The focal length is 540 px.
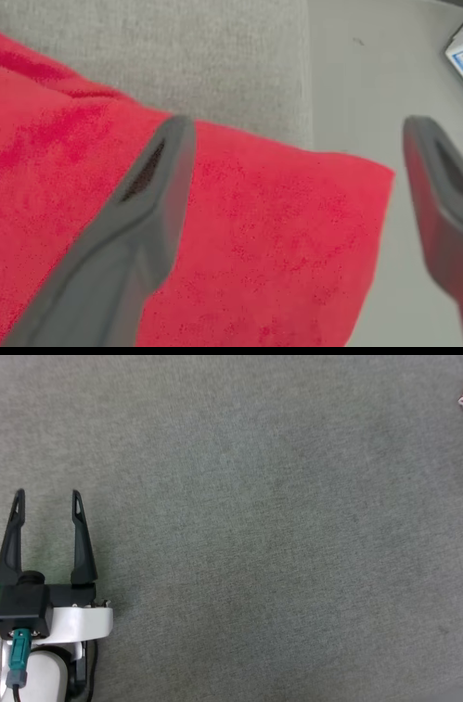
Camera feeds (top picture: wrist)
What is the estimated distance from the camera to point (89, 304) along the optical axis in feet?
0.241

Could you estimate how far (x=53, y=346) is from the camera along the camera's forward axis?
2.68 inches

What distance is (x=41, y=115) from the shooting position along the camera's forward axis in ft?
0.694

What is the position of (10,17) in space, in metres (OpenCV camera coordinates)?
(-0.089, -0.063, 0.215)

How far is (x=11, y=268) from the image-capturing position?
0.203 metres

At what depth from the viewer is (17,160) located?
208 mm

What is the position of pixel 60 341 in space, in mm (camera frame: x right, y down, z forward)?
(-20, 20, 69)

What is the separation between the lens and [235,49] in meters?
0.265

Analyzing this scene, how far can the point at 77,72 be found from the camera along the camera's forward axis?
0.730ft

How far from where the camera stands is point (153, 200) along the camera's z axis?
0.287 feet

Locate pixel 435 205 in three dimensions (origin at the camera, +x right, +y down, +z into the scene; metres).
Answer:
(0.032, 0.005, 0.083)

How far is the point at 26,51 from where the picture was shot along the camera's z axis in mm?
214
